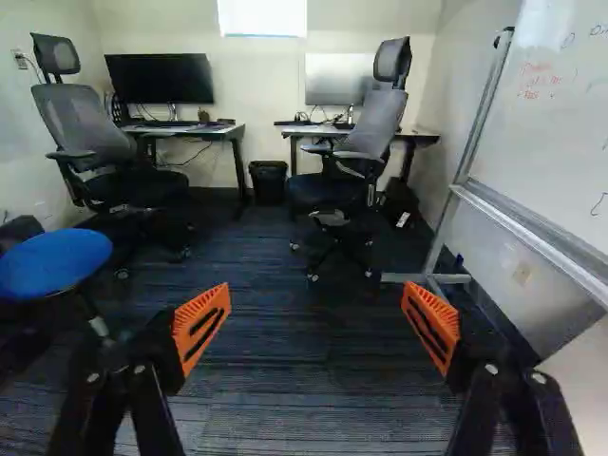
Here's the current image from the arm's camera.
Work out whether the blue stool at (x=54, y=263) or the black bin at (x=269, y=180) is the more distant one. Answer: the black bin
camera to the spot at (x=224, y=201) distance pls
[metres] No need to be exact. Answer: 2.34 m
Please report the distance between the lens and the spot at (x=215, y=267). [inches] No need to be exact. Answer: 59 in
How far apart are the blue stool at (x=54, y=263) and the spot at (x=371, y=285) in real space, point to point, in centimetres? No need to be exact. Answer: 137 cm
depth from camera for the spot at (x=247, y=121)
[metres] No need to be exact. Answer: 2.17 m
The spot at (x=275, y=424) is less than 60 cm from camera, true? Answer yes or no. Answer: no
